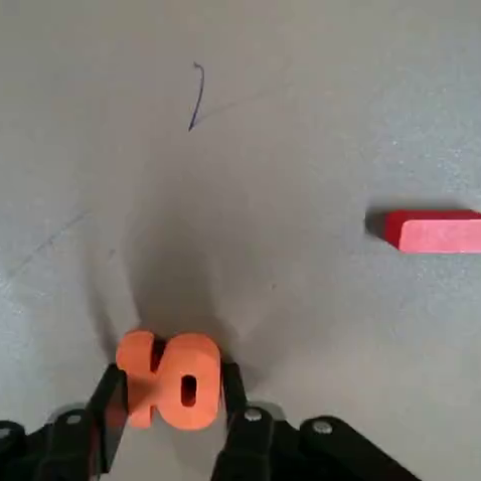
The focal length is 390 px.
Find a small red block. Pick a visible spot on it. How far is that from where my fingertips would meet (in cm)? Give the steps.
Where the fingertips would meet: at (176, 379), depth ≈ 15.6 cm
Small red block: at (443, 230), depth ≈ 12.6 cm
Forward = object depth - fingertip depth = 12.6 - 15.6 = -3.0 cm
Right of the fingertips ≈ 8.8 cm
Down from the fingertips ≈ -5.9 cm
Total distance = √(forward² + right² + down²) = √((-3.0)² + 8.8² + (-5.9)²) = 11.0 cm
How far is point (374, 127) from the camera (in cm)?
12.8
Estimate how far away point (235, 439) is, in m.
0.10
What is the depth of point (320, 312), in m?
0.15
